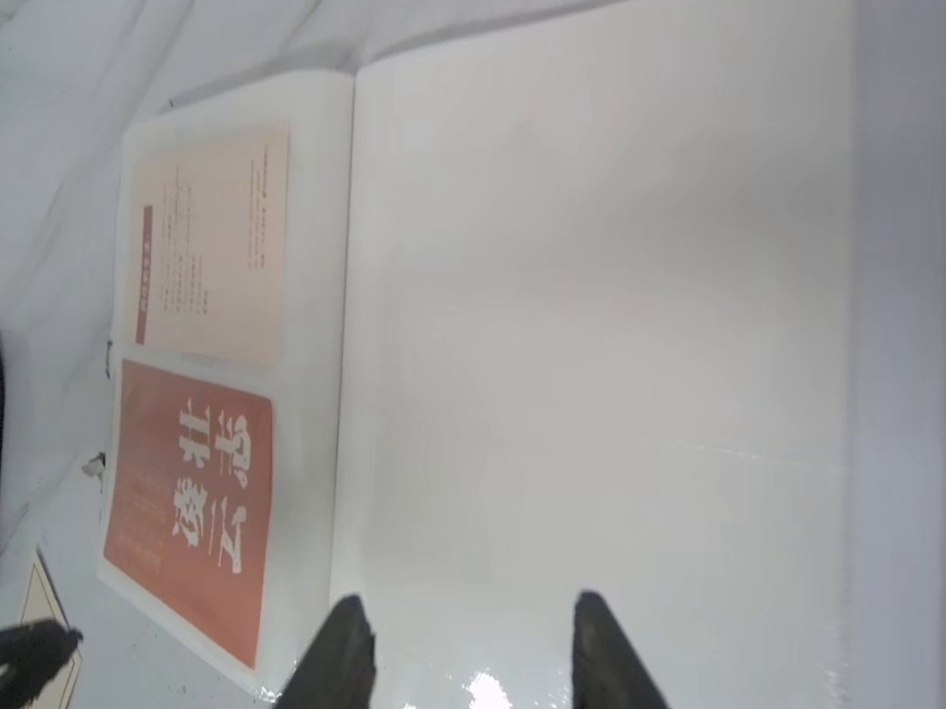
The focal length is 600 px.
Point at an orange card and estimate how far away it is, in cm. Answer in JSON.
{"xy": [189, 508], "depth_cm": 27.9}
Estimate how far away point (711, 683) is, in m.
0.157
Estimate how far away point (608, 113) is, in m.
0.186
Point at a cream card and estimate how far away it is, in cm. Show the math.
Pixel: (206, 206)
Edge pixels: (202, 354), (208, 140)
Apparent span = √((208 - 202)² + (354 - 140)²) = 214 px
Real span ≈ 9.6 cm
Distance from the camera = focal length × real span / apparent span = 600 × 9.6 / 214 = 26.9 cm
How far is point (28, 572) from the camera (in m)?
0.451
